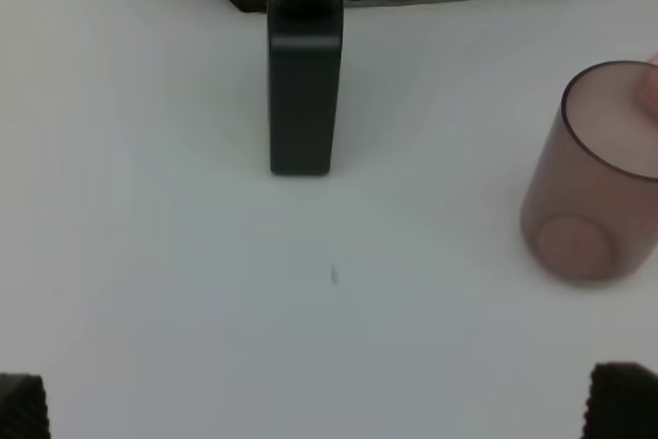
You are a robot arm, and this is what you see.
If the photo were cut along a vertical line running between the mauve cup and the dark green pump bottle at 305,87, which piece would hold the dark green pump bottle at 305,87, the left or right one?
left
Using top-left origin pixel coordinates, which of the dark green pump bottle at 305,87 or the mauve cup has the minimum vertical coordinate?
the dark green pump bottle
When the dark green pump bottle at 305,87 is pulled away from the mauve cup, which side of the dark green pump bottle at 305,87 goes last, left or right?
right
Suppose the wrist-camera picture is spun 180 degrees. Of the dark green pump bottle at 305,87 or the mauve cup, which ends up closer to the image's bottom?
the dark green pump bottle
